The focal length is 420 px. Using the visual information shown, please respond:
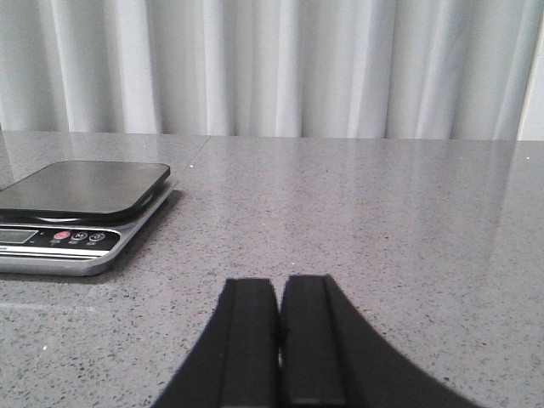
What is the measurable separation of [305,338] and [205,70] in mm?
720

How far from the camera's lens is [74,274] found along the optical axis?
1.025 ft

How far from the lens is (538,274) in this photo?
337 millimetres

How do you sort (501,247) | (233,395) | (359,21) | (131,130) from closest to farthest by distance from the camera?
(233,395)
(501,247)
(359,21)
(131,130)

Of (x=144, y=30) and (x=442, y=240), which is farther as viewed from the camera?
(x=144, y=30)

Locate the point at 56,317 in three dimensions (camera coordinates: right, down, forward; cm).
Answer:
(-14.0, 8.1, 27.8)

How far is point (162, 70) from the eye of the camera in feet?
2.519

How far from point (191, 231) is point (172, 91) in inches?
18.12

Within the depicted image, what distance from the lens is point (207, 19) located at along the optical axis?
71.6 cm

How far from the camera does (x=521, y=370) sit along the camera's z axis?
9.39 inches

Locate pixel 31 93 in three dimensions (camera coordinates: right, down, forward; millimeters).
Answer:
(-444, -189, 791)

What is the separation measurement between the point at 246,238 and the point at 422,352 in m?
0.185

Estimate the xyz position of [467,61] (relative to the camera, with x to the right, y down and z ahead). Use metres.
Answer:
(0.349, -0.233, 0.742)

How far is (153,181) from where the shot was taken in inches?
16.72

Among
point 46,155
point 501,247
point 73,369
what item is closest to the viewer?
point 73,369

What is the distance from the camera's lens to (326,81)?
75.9 centimetres

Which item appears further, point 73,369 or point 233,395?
point 73,369

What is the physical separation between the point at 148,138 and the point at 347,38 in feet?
1.286

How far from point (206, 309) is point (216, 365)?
0.216 metres

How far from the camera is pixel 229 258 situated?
35.2 centimetres

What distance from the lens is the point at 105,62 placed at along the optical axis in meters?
0.783

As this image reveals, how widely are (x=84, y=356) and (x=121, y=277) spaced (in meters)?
0.084

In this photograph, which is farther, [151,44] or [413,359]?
[151,44]
